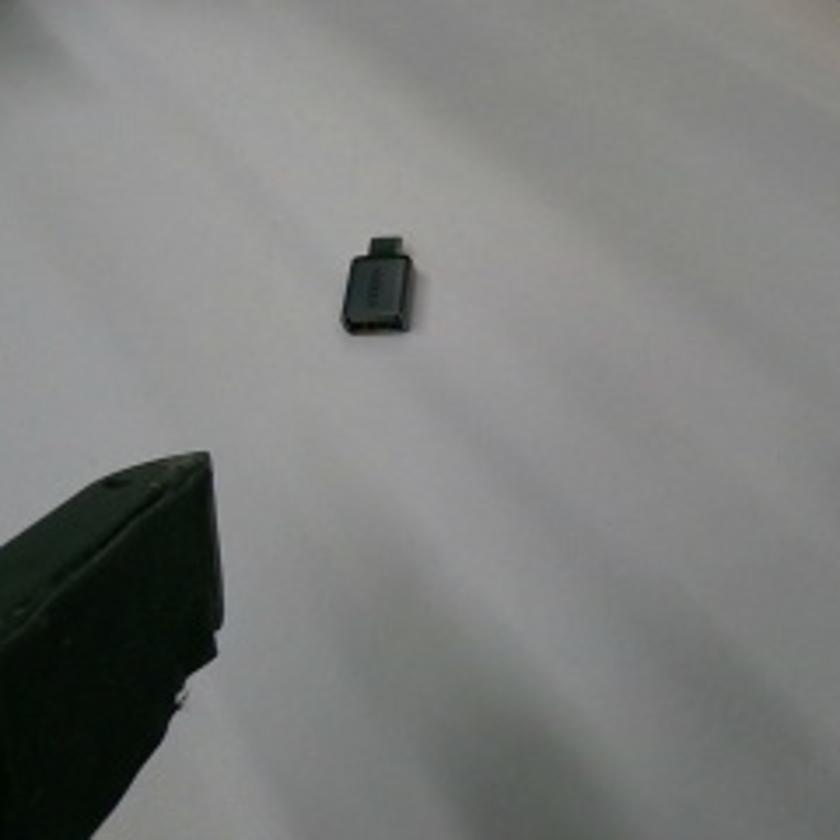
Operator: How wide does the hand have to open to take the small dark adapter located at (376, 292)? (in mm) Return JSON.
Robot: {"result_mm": 15}
